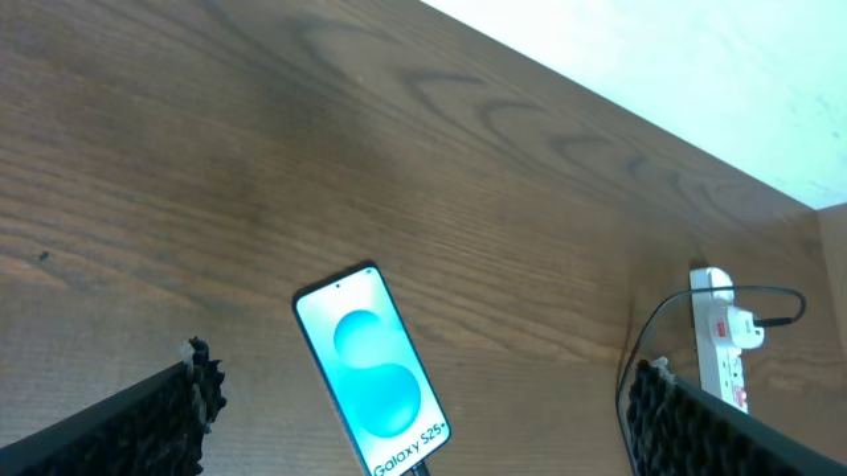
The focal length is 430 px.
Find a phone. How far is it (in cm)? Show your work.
Pixel: (346, 310)
Opposite edges: (330, 391), (416, 352)
Span in pixels = √((416 - 330)² + (391 - 352)²) = 94 px
True span ≈ 7.3 cm
Depth = focal length · true span / span in pixels = 430 · 7.3 / 94 = 33.4 cm
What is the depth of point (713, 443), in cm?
7.1
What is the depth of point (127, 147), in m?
0.292
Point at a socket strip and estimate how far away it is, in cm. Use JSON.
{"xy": [721, 369], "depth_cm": 52.4}
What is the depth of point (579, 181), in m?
0.512
